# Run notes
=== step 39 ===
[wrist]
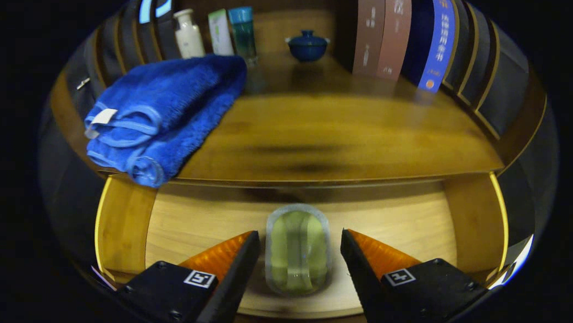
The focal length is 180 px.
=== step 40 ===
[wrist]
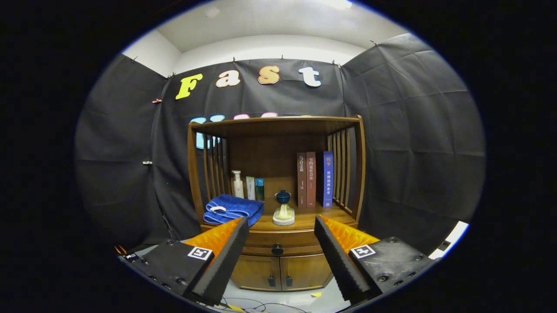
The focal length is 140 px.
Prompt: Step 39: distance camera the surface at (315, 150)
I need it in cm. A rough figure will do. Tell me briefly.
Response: The camera is separated from the surface at (315, 150) by 13cm.

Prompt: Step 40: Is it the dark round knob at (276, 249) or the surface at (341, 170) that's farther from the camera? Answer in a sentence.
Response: Between the dark round knob at (276, 249) and the surface at (341, 170), the greater distance from the camera belongs to the surface at (341, 170).

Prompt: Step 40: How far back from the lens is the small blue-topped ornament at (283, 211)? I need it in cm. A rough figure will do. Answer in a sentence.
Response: By my estimate, the small blue-topped ornament at (283, 211) is 44cm from the camera.

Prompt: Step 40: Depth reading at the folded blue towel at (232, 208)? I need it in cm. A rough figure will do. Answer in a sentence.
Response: The range from the camera to the folded blue towel at (232, 208) is 44cm.

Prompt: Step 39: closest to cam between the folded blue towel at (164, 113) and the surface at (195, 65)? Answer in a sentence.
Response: Of the folded blue towel at (164, 113) and the surface at (195, 65), the shallower in depth is the folded blue towel at (164, 113).

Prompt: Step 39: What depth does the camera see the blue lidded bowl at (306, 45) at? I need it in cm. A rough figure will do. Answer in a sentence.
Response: The camera is separated from the blue lidded bowl at (306, 45) by 21cm.

